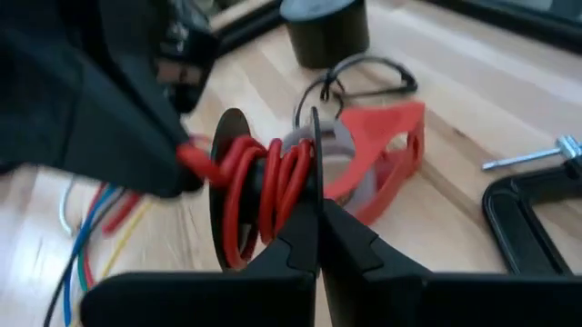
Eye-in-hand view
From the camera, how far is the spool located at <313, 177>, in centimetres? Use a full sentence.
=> Seen from the camera, the spool located at <313, 177> lies at a depth of 10.5cm.
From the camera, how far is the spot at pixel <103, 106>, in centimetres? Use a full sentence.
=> Seen from the camera, the spot at pixel <103, 106> lies at a depth of 7.7cm.
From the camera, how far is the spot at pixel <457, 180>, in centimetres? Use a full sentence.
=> Seen from the camera, the spot at pixel <457, 180> lies at a depth of 23.8cm.
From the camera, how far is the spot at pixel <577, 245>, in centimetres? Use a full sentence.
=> Seen from the camera, the spot at pixel <577, 245> lies at a depth of 18.7cm.
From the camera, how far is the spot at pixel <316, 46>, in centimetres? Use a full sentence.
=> Seen from the camera, the spot at pixel <316, 46> lies at a depth of 36.1cm.
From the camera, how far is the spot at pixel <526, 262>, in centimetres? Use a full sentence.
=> Seen from the camera, the spot at pixel <526, 262> lies at a depth of 18.1cm.
